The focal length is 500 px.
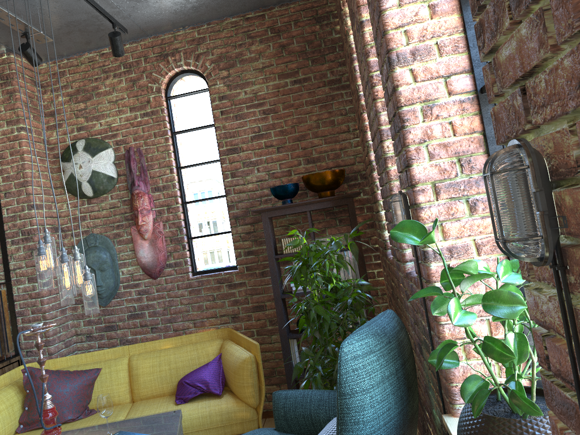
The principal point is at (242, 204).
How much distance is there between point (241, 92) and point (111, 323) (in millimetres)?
2262

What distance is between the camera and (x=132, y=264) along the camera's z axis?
4.30 m

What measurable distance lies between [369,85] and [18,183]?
302cm

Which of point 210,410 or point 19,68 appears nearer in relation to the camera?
point 210,410

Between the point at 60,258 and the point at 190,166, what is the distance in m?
1.86

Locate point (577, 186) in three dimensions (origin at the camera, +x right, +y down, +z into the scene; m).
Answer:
(0.36, -0.02, 0.53)

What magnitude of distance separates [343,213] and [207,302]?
1346 mm

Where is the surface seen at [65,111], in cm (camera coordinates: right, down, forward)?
(-158, -83, 445)

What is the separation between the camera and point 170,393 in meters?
3.83

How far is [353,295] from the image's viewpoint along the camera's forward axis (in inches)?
106

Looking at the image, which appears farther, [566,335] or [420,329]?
[420,329]

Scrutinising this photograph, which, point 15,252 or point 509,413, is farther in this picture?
point 15,252

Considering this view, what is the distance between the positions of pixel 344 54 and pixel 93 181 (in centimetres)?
232

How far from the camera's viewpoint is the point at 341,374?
1698mm

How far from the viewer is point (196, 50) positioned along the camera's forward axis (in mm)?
4231

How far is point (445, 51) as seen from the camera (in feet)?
5.34

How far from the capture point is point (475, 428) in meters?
1.09

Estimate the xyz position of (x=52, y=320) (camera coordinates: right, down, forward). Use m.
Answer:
(-1.56, 0.95, 4.11)

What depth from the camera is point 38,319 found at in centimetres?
406

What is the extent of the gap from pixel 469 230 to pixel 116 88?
3.50 meters

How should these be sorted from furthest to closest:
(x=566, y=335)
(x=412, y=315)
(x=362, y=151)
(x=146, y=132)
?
(x=146, y=132)
(x=362, y=151)
(x=412, y=315)
(x=566, y=335)

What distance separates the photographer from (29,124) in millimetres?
4235

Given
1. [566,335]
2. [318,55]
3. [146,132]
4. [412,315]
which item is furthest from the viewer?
[146,132]
